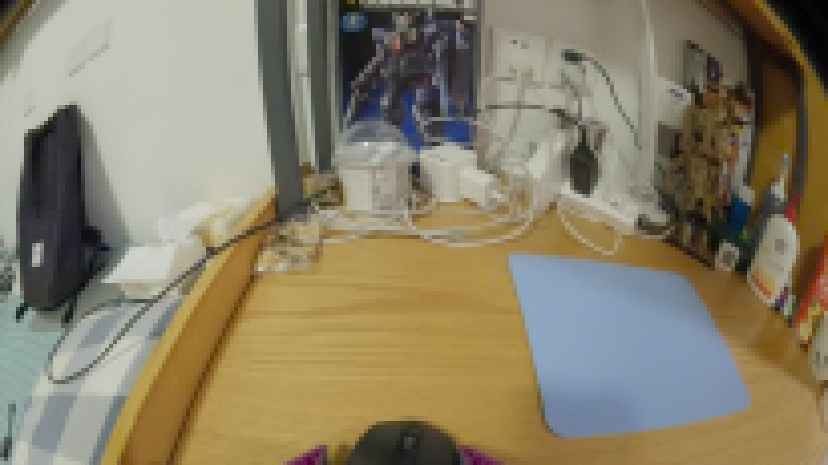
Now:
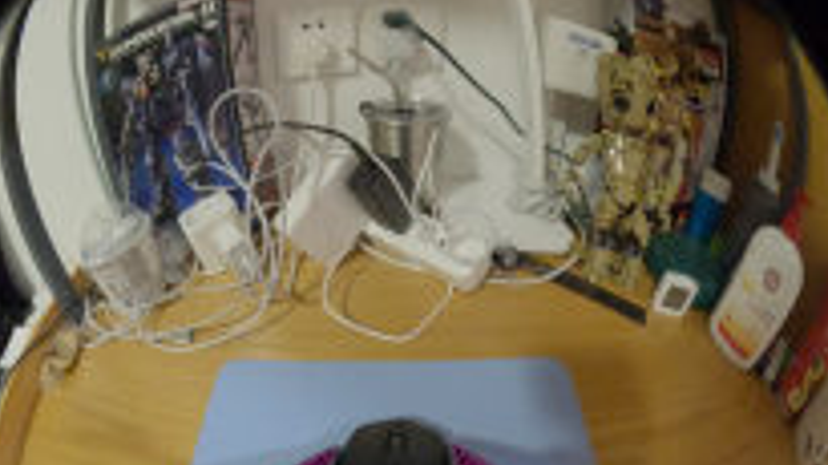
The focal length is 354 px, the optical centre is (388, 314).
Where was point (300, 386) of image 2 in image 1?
[569, 269]
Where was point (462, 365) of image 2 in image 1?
[643, 269]
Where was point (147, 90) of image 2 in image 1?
[401, 46]
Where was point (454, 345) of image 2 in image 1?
[635, 260]
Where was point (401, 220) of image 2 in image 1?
[590, 187]
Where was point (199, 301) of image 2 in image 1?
[448, 218]
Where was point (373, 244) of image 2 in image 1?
[565, 202]
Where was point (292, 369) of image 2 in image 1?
[558, 261]
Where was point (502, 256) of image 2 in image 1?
[642, 219]
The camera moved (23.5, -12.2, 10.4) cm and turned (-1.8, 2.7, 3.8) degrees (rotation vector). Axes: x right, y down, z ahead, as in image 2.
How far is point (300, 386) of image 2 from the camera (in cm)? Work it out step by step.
Match in image 1: (569, 269)
Lens distortion: too large to triangulate
Depth by eye ≈ 24.3 cm
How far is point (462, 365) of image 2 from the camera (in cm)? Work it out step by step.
Match in image 1: (643, 269)
Lens distortion: too large to triangulate
Depth by eye ≈ 25.1 cm
